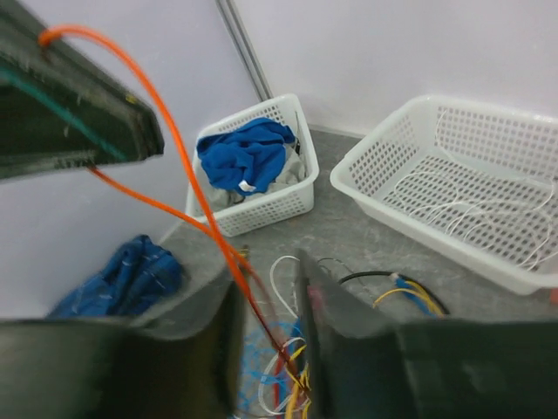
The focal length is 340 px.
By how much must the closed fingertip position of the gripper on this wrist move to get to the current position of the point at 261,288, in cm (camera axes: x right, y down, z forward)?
(-2.5, 11.5, 44.5)

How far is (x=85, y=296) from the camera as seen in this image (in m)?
0.670

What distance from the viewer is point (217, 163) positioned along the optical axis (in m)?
0.661

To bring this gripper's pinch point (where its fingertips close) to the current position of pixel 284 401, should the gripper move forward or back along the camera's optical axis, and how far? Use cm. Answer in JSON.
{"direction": "forward", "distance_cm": 29.5}

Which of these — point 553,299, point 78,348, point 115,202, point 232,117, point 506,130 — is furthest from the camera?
point 232,117

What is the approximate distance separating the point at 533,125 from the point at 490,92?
8.4 cm

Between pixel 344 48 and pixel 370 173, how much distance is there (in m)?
0.262

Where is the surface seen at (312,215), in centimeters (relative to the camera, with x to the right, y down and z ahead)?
(6.9, 0.9, 67.1)

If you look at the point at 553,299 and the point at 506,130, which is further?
the point at 506,130

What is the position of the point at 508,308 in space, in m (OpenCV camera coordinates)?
(0.298, 0.126, 0.434)

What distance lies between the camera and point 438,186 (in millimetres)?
595

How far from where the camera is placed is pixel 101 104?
0.275 feet

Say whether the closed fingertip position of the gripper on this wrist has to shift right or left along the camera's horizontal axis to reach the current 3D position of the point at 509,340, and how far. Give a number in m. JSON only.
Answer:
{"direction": "right", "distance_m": 0.024}

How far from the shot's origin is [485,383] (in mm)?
30

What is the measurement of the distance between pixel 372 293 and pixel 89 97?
497 mm

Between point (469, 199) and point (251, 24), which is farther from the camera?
point (251, 24)

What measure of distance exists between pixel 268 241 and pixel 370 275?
0.697 feet

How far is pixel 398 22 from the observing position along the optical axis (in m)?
0.560

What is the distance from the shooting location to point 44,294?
0.727m

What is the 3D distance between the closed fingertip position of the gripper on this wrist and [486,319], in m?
0.413

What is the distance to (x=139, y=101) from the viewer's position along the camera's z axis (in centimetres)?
9.2

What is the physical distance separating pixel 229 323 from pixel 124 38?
0.761 metres

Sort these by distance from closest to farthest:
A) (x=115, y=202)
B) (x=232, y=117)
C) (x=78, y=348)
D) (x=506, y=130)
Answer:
(x=78, y=348)
(x=506, y=130)
(x=115, y=202)
(x=232, y=117)

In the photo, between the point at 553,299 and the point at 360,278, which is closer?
the point at 553,299

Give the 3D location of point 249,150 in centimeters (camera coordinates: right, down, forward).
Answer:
(-5.3, -11.6, 66.0)

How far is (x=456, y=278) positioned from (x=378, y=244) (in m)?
0.128

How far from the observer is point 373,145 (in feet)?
1.969
